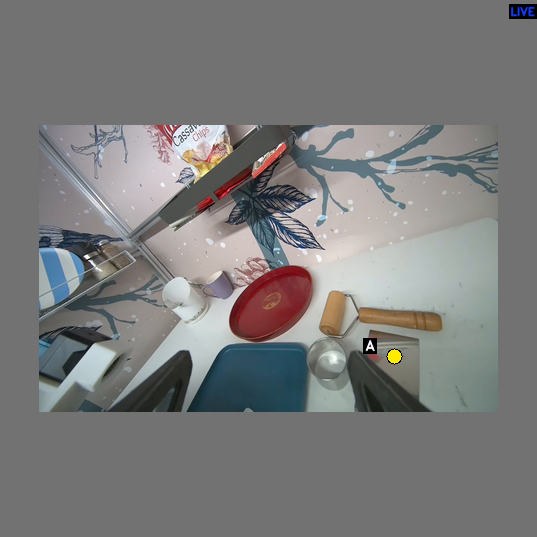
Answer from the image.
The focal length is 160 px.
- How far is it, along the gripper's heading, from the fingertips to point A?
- Roughly 11.4 cm ahead of the tips.
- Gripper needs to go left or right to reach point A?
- Right, that's it.
